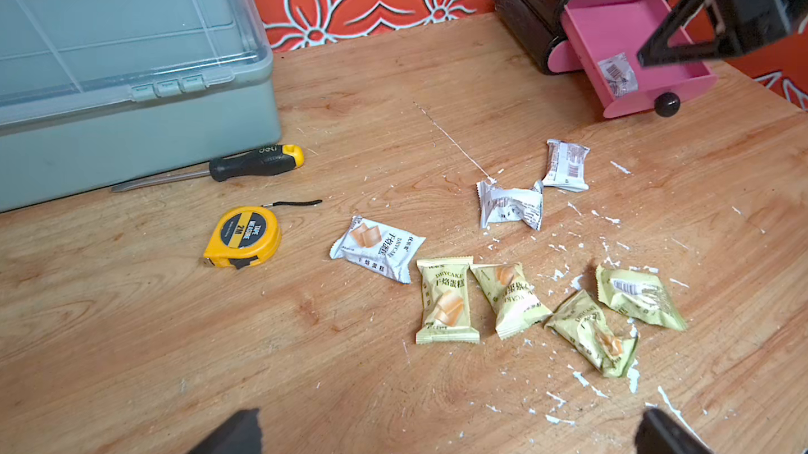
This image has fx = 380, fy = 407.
**How far off is the white packet near (376, 245) from whoever took this picture, in centimetres? A rough figure will do. Leave out the unit.**
37

**closest to cam between the screwdriver and the yellow tape measure?**
yellow tape measure

**Do you know how wide the yellow tape measure is, in centimetres? A rough figure will do. Leave out the unit.**
6

